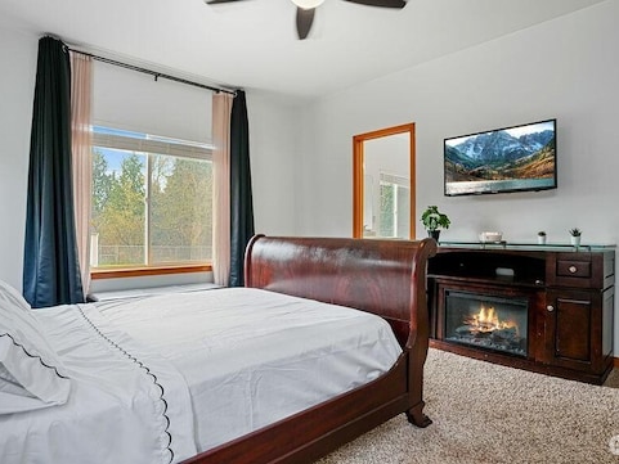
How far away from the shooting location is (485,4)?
2989 mm

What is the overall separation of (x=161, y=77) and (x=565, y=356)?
4.46 metres

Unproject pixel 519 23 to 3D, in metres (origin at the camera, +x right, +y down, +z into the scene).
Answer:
(1.75, -1.74, 3.29)

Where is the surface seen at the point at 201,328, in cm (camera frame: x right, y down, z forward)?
(-45, 40, 161)

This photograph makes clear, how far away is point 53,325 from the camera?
5.57 ft

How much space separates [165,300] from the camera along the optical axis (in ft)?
7.43

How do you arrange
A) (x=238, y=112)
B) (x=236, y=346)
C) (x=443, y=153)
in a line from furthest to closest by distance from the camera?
1. (x=238, y=112)
2. (x=443, y=153)
3. (x=236, y=346)

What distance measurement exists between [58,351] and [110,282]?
2797 mm

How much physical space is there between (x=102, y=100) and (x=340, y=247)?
3.06 metres

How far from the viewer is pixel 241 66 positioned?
4117 millimetres

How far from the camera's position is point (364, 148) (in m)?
4.95

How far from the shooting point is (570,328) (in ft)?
8.90

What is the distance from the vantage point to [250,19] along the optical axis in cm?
319

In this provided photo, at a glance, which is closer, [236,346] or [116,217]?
[236,346]

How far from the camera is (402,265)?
1.89m

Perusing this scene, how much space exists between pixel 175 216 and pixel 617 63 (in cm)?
425

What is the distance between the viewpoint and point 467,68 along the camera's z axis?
3.77 metres

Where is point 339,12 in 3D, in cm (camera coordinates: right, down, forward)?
(23, -173, 309)

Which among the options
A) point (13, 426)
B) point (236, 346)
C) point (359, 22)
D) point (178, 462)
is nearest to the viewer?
point (13, 426)

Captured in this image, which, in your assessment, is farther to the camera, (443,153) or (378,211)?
(378,211)

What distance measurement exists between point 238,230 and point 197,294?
2315mm

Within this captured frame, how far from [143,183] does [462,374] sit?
3.57 meters

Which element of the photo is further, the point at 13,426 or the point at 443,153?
the point at 443,153
